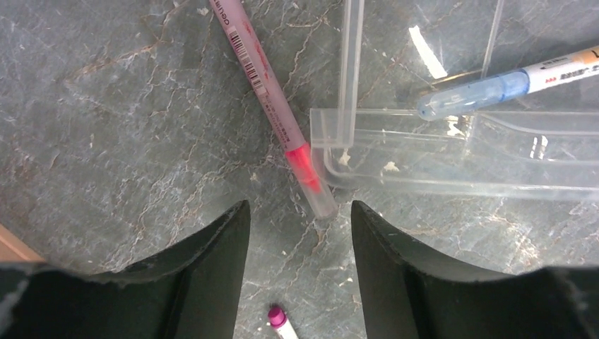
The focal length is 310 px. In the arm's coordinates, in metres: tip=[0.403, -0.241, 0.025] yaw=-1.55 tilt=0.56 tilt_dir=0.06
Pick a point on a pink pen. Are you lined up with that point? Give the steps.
Pink pen: at (292, 146)
Spot straight below the gripper: (300, 197)
Offset right in the picture: about -0.003 m
Offset up in the picture: about 0.031 m
Picture right, in the arm's axes = (cos(yaw), sin(yaw)) = (cos(-1.55), sin(-1.55)) = (0.021, -1.000)
Picture up, in the arm's axes = (-sin(yaw), cos(yaw)) = (1.000, 0.021)
Move = offset right * picture right + offset up * picture up = -0.003 * (0.021, -1.000) + 0.031 * (1.000, 0.021) = (0.031, 0.004) m
New position = tip + move = (0.403, -0.241) + (0.031, 0.004) = (0.434, -0.237) m
Length of the move = sqrt(0.031^2 + 0.004^2) = 0.031 m
Lined up (within 0.02 m)? 0.031 >= 0.02, so no
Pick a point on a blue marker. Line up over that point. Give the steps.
Blue marker: at (454, 102)
Spot straight below the gripper: (300, 197)
Offset right in the picture: about 0.065 m
Offset up in the picture: about 0.052 m
Picture right, in the arm's axes = (cos(yaw), sin(yaw)) = (cos(-1.55), sin(-1.55)) = (0.021, -1.000)
Picture up, in the arm's axes = (-sin(yaw), cos(yaw)) = (1.000, 0.021)
Move = offset right * picture right + offset up * picture up = 0.065 * (0.021, -1.000) + 0.052 * (1.000, 0.021) = (0.053, -0.064) m
New position = tip + move = (0.403, -0.241) + (0.053, -0.064) = (0.456, -0.305) m
Length of the move = sqrt(0.053^2 + (-0.064)^2) = 0.083 m
Lined up before moving (within 0.02 m)? 0.083 >= 0.02, so no
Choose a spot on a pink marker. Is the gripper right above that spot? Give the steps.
Pink marker: at (280, 321)
Spot straight below the gripper: (300, 197)
Offset right in the picture: about -0.013 m
Offset up in the picture: about -0.083 m
Picture right, in the arm's axes = (cos(yaw), sin(yaw)) = (cos(-1.55), sin(-1.55)) = (0.021, -1.000)
Picture up, in the arm's axes = (-sin(yaw), cos(yaw)) = (1.000, 0.021)
Move = offset right * picture right + offset up * picture up = -0.013 * (0.021, -1.000) + (-0.083) * (1.000, 0.021) = (-0.083, 0.011) m
New position = tip + move = (0.403, -0.241) + (-0.083, 0.011) = (0.320, -0.230) m
Length of the move = sqrt((-0.083)^2 + 0.011^2) = 0.084 m
Lined up (within 0.02 m)? 0.084 >= 0.02, so no
